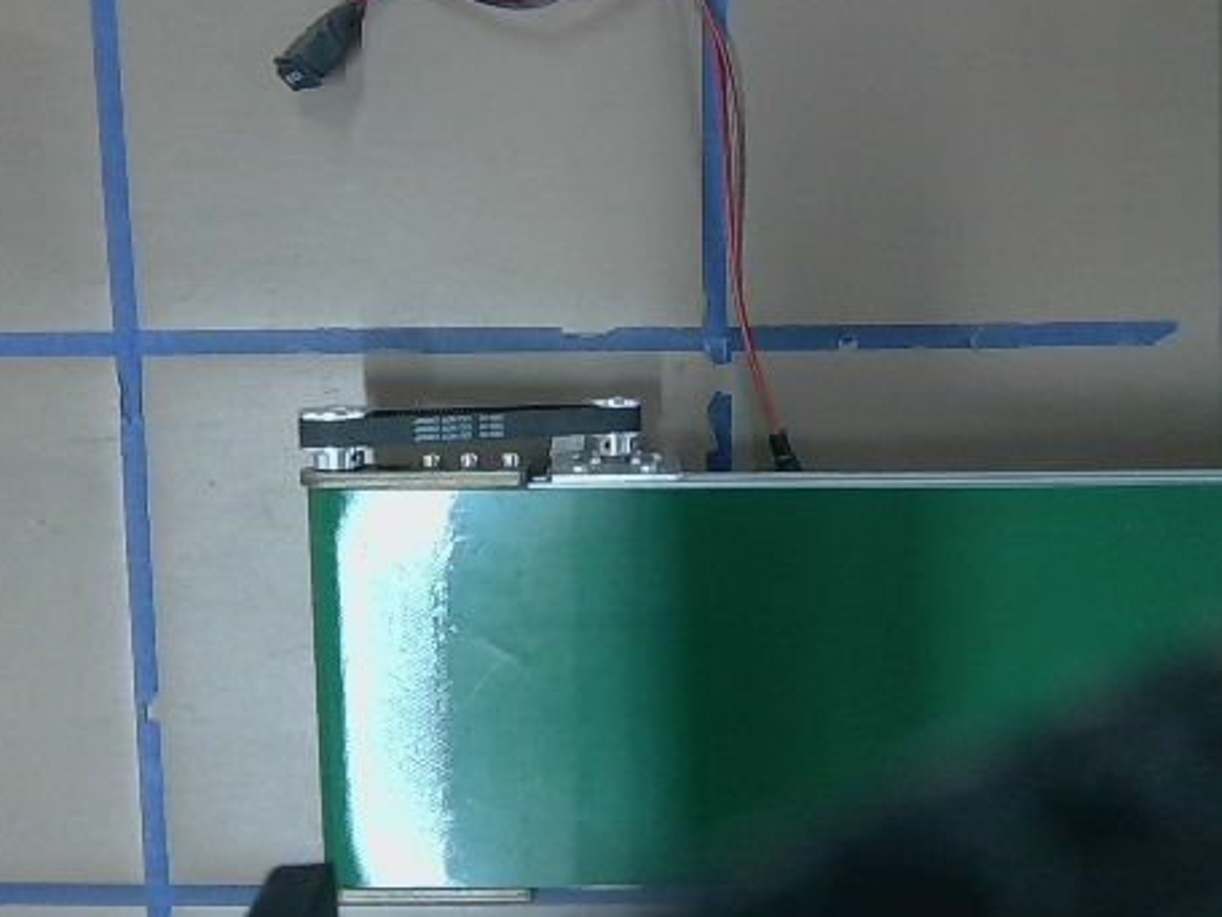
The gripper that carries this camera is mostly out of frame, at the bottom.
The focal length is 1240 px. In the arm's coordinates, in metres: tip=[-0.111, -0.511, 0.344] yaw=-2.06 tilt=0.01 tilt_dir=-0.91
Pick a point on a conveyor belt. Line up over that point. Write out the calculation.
Conveyor belt: pixel (631, 679)
Going straight down, the gripper lands at: (648, 521)
Error right in the picture: about -0.007 m
Error up in the picture: about -0.058 m
Picture right, in the arm's axes = (cos(yaw), sin(yaw)) = (cos(-2.06), sin(-2.06)) = (-0.470, -0.883)
Picture up, in the arm's axes = (-sin(yaw), cos(yaw)) = (0.883, -0.470)
Move = error right * picture right + error up * picture up = -0.007 * (-0.470, -0.883) + (-0.058) * (0.883, -0.470) = (-0.048, 0.033) m
Target = tip + move = (-0.111, -0.511) + (-0.048, 0.033) = (-0.159, -0.478) m
Length of the move = sqrt((-0.048)^2 + 0.033^2) = 0.058 m
Lined up before moving (within 0.02 m)? 0.058 >= 0.02, so no
